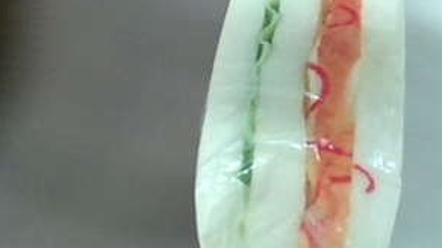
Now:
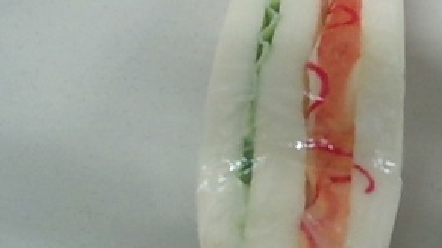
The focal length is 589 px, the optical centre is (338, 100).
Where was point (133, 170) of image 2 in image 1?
out of view
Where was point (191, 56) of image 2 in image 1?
out of view
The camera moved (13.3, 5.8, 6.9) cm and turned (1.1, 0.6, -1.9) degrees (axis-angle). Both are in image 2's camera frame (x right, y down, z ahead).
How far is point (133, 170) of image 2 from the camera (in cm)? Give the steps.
In image 1: out of view, so can't triangulate
Estimated depth: about 22.6 cm
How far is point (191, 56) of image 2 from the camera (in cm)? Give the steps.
In image 1: out of view, so can't triangulate
Estimated depth: about 21.3 cm
